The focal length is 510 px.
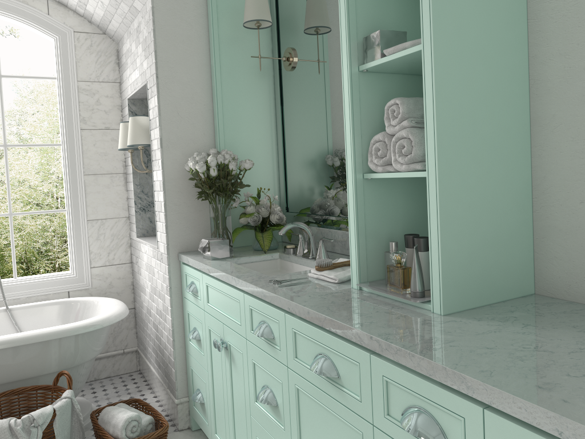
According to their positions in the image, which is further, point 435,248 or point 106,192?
point 106,192

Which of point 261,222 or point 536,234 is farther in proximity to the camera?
point 261,222

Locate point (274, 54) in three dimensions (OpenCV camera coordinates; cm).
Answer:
(-12, -96, 340)

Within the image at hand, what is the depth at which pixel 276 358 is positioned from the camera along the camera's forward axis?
202cm

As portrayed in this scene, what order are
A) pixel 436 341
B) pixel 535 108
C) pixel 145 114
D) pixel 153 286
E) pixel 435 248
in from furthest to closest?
pixel 145 114, pixel 153 286, pixel 535 108, pixel 435 248, pixel 436 341

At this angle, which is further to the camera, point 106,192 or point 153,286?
point 106,192

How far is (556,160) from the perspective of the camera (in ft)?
5.53

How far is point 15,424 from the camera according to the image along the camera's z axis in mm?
2402

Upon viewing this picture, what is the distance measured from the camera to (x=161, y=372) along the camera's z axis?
3.55 meters

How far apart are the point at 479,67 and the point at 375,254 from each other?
0.80 m

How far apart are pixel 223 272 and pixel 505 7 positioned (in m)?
1.66

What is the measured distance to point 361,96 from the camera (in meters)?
1.97

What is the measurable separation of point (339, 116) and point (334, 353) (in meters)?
1.50

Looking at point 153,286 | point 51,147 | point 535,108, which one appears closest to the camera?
point 535,108

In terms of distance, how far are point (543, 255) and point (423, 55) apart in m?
0.81

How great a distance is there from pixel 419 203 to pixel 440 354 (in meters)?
0.94

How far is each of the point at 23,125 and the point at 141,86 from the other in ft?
19.6

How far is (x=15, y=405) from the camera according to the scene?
283 centimetres

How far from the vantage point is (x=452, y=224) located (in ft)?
5.24

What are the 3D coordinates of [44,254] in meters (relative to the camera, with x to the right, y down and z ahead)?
(-4.18, 0.95, 8.53)

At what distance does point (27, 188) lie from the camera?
27.5 feet

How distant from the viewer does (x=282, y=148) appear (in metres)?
3.39

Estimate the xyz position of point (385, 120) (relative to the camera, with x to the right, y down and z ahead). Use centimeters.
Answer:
(34, -28, 186)
